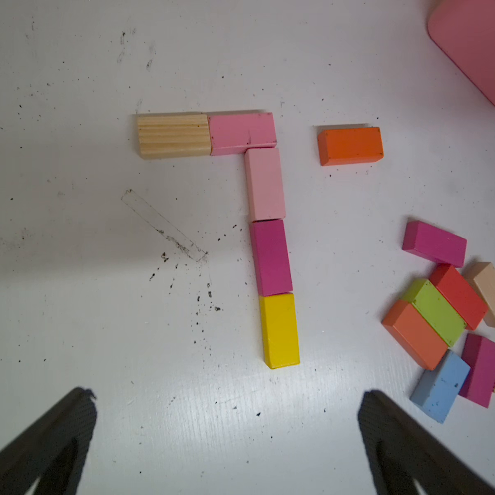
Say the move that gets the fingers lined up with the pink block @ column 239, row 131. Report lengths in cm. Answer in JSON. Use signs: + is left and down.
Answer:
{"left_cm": -1.0, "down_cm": -6.3}
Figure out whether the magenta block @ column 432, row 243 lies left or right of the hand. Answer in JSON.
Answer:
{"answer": "right"}
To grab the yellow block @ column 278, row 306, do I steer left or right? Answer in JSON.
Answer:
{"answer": "right"}
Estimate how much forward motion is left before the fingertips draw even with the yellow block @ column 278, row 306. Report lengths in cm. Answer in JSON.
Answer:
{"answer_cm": 13.0}
